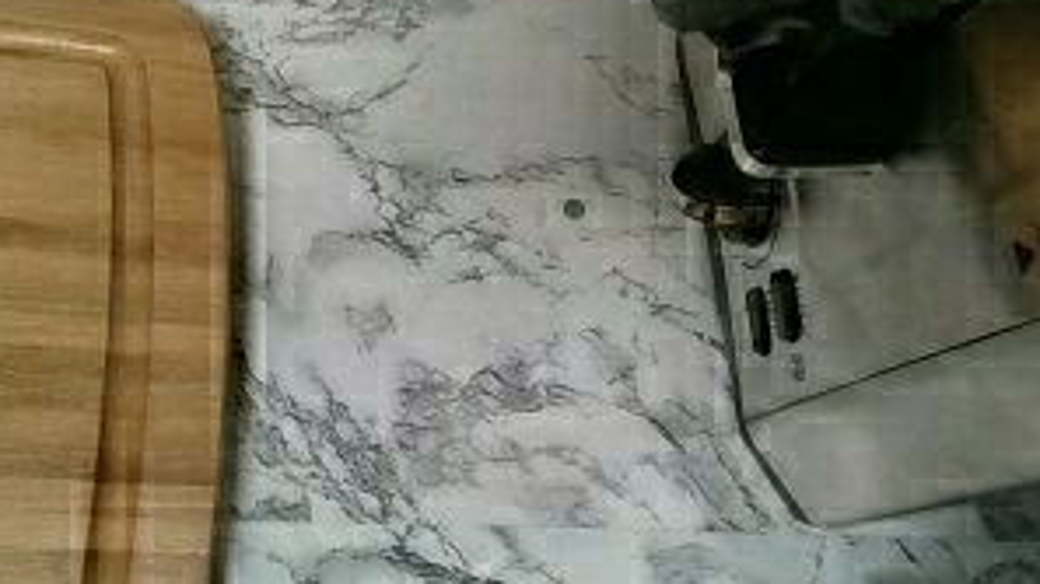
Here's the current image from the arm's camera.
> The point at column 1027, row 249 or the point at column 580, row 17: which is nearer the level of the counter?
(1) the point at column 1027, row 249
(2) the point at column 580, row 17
2
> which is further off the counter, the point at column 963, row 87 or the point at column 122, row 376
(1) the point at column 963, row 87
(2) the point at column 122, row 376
1
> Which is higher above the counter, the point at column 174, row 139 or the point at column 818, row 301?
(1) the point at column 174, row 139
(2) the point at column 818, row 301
2
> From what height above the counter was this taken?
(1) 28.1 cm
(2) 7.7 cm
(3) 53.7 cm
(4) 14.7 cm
1
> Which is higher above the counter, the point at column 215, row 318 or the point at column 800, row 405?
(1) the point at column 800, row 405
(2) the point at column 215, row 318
1
